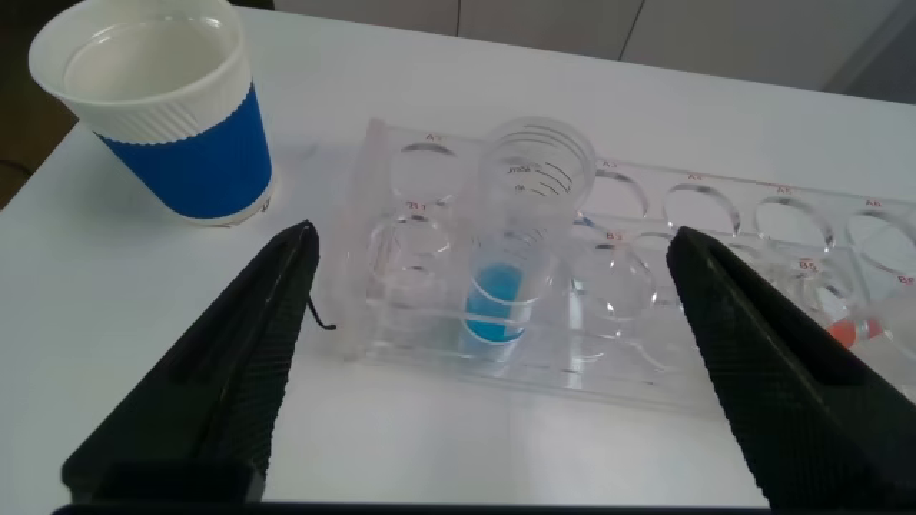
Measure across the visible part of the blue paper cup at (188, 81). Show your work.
Physical span ~ 7.3 cm
Edge pixels: (117, 156), (241, 27)
Span in pixels = sqrt((241 - 117)**2 + (156 - 27)**2) = 179 px
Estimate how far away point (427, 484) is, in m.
0.184
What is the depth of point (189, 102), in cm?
17.2
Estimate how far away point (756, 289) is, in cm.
9.1
